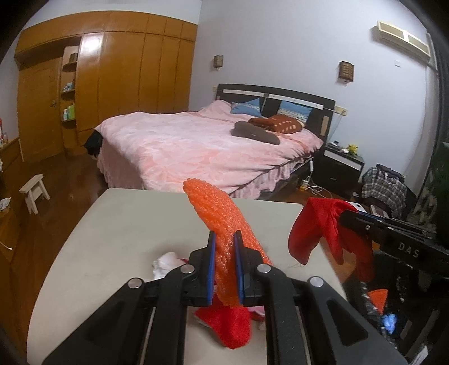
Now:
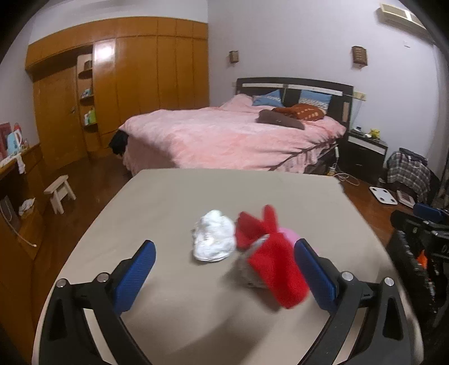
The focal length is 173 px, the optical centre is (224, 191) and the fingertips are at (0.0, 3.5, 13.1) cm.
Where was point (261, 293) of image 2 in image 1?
[210, 331]
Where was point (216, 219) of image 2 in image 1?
[171, 262]
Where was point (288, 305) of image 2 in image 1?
[231, 346]
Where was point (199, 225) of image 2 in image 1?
[156, 265]
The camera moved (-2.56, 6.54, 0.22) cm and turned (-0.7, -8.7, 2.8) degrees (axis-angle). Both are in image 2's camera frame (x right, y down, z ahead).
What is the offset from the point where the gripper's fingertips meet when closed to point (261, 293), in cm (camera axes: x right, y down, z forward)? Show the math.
In image 1: (210, 331)
Lens distortion: too large to triangulate
Depth ≈ 17.6 cm
Right of the camera ≈ 4.5 cm
Down from the camera ≈ 12.2 cm
From the fingertips = (right, down, depth) − fingertips = (4.5, 12.2, 17.6) − (0.0, 3.5, 13.1) = (4.5, 8.7, 4.5) cm
Would the fingertips close on that exact spot? no
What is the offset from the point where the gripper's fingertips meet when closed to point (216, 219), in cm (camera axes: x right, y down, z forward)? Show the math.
In image 1: (171, 262)
Lens distortion: too large to triangulate
Depth ≈ 23.4 cm
Right of the camera = (x − centre x) × depth ÷ focal length = (216 − 224) × 23.4 ÷ 173 = -1.1 cm
Down from the camera = (y − centre y) × depth ÷ focal length = (219 − 191) × 23.4 ÷ 173 = 3.8 cm
From the fingertips = (right, down, depth) − fingertips = (-1.1, 3.8, 23.4) − (0.0, 3.5, 13.1) = (-1.1, 0.3, 10.3) cm
Would the fingertips close on that exact spot? no
